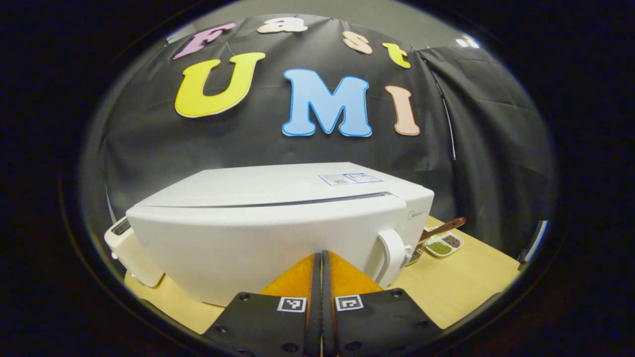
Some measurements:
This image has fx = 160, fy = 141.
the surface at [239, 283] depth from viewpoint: 5.3 inches.
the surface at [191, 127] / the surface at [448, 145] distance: 52.1 inches.
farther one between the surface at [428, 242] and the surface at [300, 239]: The surface at [428, 242].
